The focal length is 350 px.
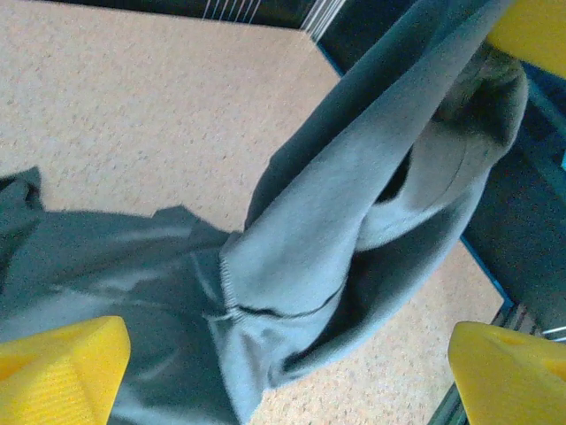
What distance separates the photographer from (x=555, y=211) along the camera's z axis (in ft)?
1.877

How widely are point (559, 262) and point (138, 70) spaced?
741mm

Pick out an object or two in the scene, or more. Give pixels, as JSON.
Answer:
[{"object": "t-shirt", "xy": [336, 204]}]

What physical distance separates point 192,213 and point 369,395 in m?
0.288

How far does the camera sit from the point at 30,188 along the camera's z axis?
305 millimetres

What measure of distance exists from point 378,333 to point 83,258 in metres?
0.354

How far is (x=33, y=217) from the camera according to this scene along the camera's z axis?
0.921 feet

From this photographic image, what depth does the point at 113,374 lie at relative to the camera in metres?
0.088

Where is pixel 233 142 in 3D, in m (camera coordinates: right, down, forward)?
(-0.071, -0.098, 0.489)

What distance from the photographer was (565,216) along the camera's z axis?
0.565m

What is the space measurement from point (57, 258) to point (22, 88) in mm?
226

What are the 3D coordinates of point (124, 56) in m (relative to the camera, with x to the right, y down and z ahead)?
(-0.217, -0.213, 0.467)

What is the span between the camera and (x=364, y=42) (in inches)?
28.83

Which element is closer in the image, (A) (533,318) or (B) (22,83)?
(B) (22,83)

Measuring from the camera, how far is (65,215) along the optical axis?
0.295 metres

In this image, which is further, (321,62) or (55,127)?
(321,62)

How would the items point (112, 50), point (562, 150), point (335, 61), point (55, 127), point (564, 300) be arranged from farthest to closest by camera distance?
point (335, 61) > point (564, 300) > point (562, 150) > point (112, 50) > point (55, 127)

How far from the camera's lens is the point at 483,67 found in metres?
0.092
